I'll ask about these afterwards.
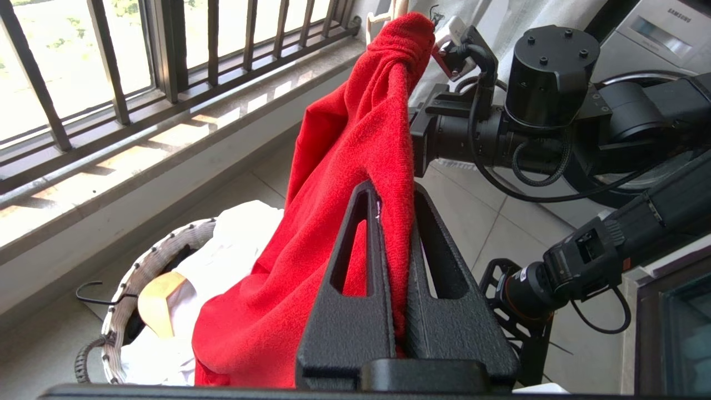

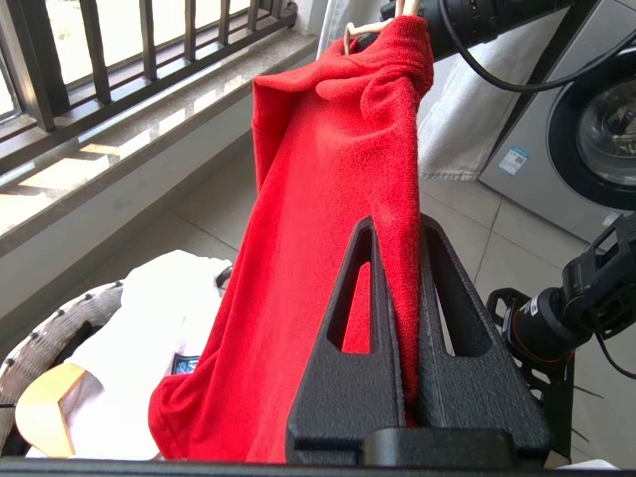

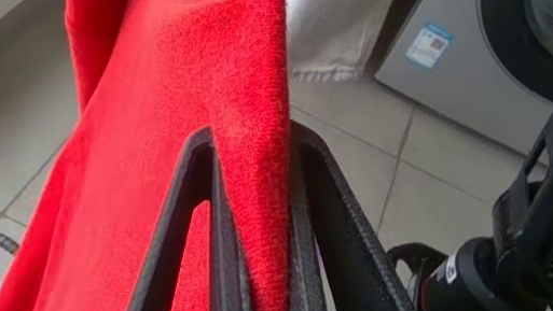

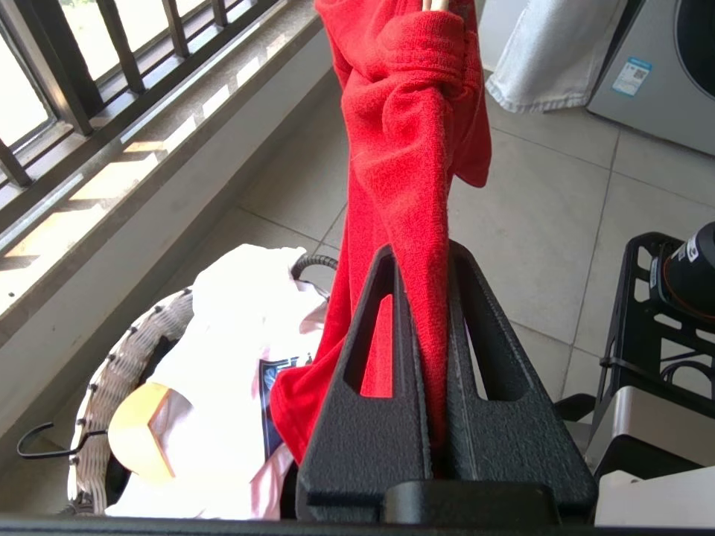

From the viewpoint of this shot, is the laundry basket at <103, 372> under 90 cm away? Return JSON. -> {"value": true}
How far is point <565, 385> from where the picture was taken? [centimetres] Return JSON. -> {"value_cm": 97.8}
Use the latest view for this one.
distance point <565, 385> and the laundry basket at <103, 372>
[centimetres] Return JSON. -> {"value_cm": 84.1}
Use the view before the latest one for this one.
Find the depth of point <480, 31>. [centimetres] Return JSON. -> {"value_cm": 154.4}
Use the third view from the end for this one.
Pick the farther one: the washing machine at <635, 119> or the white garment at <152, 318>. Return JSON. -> {"value": "washing machine"}
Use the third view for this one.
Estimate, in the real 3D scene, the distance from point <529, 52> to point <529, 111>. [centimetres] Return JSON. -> {"value_cm": 15.5}
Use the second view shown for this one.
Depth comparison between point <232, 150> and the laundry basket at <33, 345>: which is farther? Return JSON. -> {"value": "point <232, 150>"}
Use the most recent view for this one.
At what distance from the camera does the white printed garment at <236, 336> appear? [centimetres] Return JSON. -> {"value_cm": 61.5}
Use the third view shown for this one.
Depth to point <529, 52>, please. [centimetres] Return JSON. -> {"value_cm": 152.7}
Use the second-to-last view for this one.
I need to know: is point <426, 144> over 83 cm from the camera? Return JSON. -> {"value": true}
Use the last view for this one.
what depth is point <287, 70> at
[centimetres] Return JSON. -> {"value_cm": 118.6}
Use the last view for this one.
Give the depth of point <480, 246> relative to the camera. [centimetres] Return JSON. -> {"value_cm": 117.6}
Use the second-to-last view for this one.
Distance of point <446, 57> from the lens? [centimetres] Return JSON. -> {"value_cm": 161.3}
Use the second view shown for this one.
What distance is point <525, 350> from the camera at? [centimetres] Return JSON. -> {"value_cm": 57.3}
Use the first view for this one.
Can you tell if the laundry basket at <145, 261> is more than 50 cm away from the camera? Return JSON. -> {"value": true}
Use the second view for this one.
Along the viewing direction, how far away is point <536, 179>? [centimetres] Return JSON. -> {"value_cm": 146.4}
